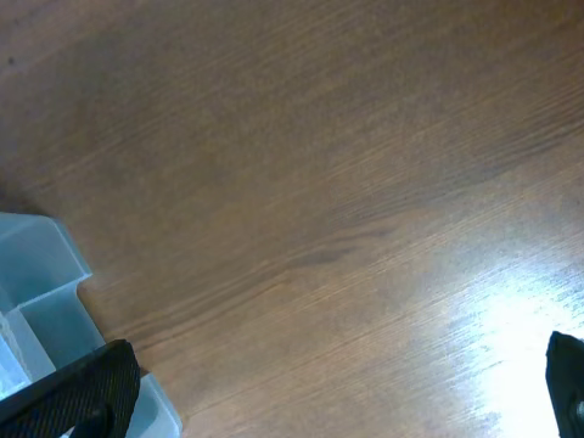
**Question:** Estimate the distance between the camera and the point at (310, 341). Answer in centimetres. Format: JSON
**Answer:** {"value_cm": 35.4}

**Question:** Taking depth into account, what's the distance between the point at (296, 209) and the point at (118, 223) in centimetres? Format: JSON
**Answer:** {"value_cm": 15.9}

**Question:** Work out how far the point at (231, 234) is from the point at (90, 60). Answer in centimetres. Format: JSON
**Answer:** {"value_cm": 19.8}

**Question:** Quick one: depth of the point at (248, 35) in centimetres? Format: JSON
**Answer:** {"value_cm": 34.9}

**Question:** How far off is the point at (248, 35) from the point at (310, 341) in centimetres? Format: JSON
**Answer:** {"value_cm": 27.6}

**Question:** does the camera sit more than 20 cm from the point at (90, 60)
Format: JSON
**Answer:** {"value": true}

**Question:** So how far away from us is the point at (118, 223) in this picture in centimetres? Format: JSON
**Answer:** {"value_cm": 36.5}

